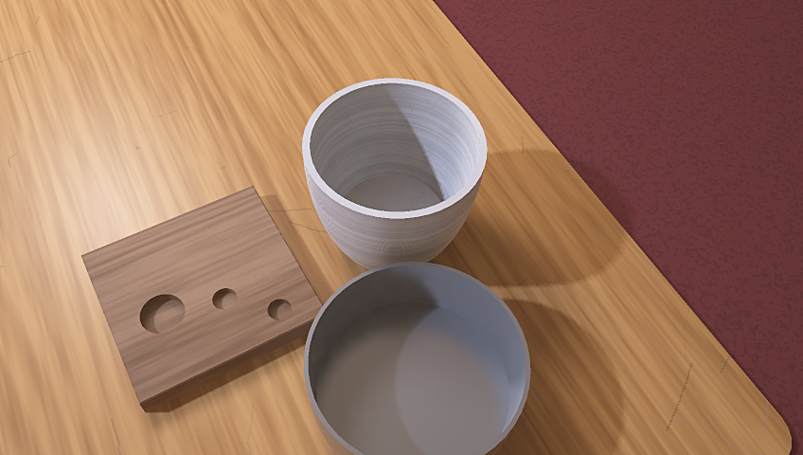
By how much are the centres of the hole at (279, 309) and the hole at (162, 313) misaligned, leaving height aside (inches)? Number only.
2
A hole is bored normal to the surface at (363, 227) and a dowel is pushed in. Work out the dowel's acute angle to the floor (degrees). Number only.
2
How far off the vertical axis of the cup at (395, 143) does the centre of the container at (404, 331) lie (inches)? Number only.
3
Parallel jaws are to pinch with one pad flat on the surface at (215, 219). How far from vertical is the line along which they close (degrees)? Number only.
0
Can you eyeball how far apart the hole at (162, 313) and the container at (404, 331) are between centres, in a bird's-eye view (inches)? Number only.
4
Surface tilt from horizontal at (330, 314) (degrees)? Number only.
89
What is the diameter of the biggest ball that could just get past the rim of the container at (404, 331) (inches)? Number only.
3
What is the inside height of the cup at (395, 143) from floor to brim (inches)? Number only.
2
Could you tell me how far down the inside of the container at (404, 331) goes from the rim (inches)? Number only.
1
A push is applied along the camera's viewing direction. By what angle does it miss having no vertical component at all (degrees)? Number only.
55
